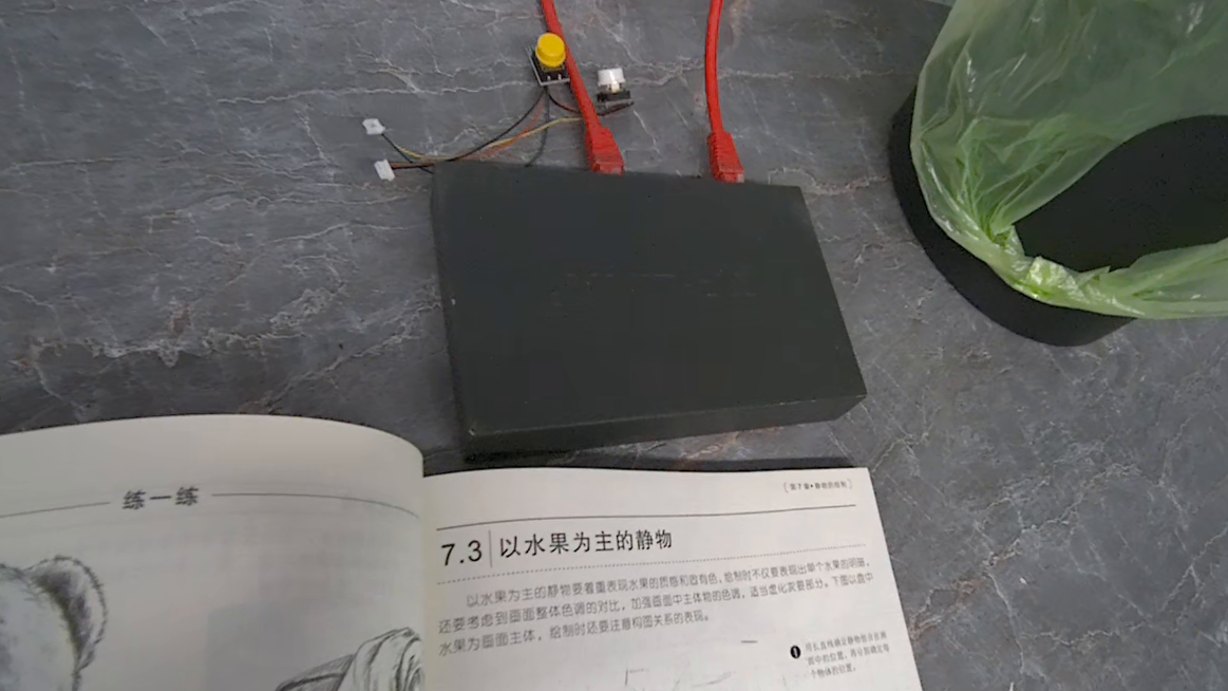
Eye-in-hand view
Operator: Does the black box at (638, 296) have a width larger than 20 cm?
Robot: No
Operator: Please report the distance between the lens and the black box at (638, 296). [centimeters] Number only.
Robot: 27.0
